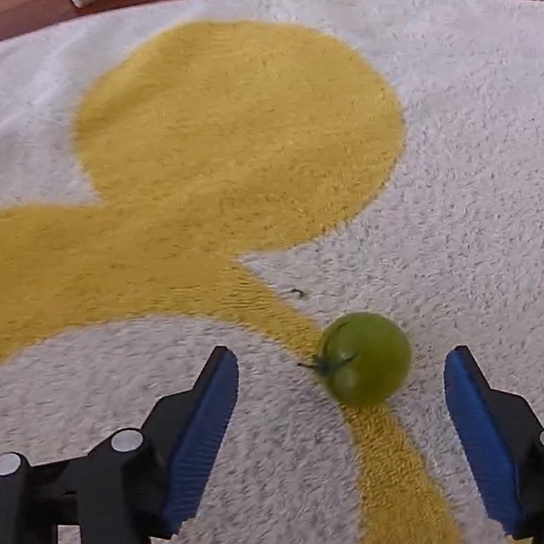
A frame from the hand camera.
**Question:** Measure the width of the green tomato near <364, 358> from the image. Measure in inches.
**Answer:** That'd be about 1.1in.

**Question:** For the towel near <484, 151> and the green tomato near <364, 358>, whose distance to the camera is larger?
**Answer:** The towel is deeper.

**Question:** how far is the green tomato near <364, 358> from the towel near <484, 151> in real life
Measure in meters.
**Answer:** Around 0.121m.

